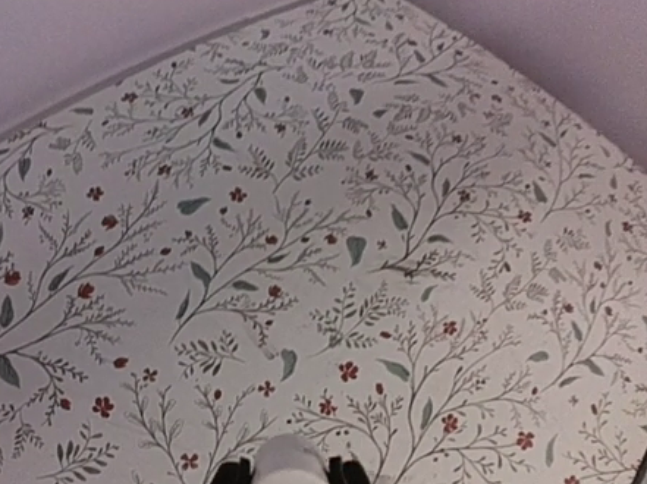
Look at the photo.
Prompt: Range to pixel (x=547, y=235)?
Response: about 52.2 cm

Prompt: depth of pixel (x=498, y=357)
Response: about 42.8 cm

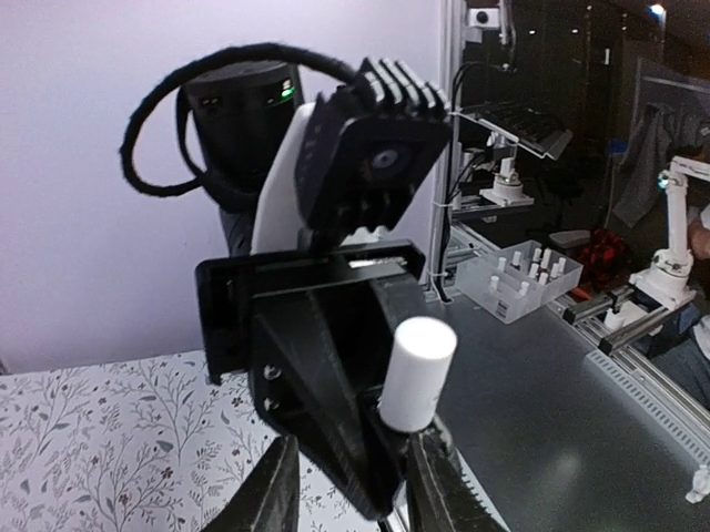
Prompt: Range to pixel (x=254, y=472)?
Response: about 7.2 cm

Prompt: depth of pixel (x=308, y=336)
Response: about 12.2 cm

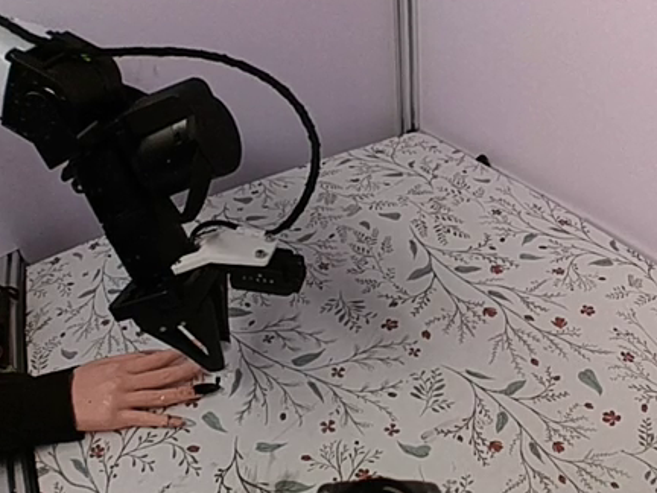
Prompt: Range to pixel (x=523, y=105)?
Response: about 69.9 cm

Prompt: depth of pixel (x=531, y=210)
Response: about 66.9 cm

